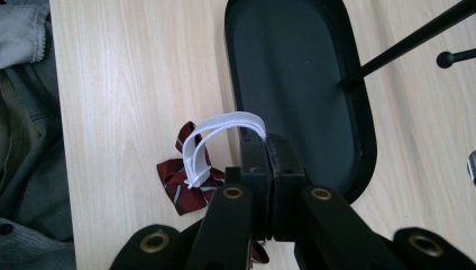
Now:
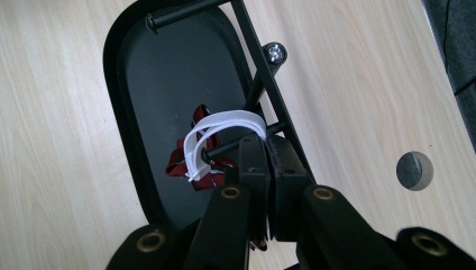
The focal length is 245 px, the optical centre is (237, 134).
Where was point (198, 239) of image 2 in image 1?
on the gripper
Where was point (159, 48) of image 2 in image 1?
[267, 18]
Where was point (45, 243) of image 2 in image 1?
[134, 183]
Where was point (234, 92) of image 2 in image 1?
[330, 68]
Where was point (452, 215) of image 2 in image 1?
out of view
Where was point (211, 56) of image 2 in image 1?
[313, 33]
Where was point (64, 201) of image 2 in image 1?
[158, 145]
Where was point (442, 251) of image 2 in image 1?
on the gripper
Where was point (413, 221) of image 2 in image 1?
out of view
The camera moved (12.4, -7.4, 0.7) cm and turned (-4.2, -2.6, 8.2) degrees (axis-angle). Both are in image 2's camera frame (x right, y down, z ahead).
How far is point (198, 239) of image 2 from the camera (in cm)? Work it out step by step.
Match in image 1: it moves with the camera, so can't triangulate
Depth ≈ 5.4 cm
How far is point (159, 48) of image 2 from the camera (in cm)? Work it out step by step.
Match in image 1: (267, 18)
Lens distortion: small
Without the rotation = (267, 18) rotated by (4.2, 2.6, -8.2) degrees = (261, -10)
Disparity in x = 261 - 159 = 102 px
Pixels from centre = 261 - 237 = 24 px
Depth = (focal length · move right - pixels from centre · move ahead) / disparity = (245 · 12.4 - 24 · 0.7) / 102 = (3038 - 16.8) / 102 = 3021.2 / 102 = 29.6 cm
